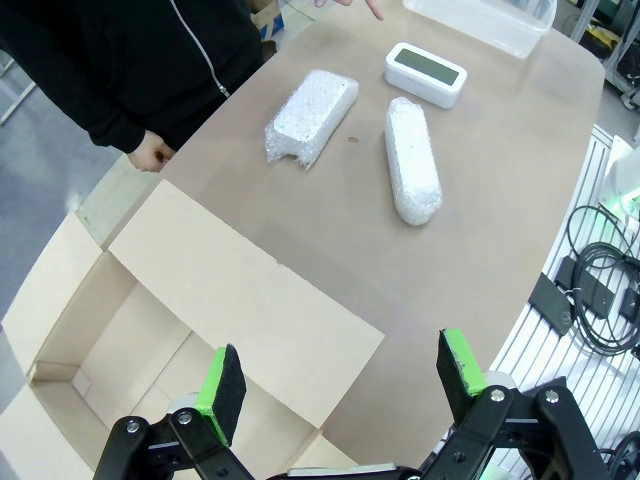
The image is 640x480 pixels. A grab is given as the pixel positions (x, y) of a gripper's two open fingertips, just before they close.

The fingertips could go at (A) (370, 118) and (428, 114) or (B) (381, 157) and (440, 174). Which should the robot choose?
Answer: B

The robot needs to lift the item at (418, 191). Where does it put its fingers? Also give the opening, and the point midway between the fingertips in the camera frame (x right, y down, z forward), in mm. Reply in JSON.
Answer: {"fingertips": [[378, 157], [439, 160]], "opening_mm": 88, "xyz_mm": [126, -119, 487]}

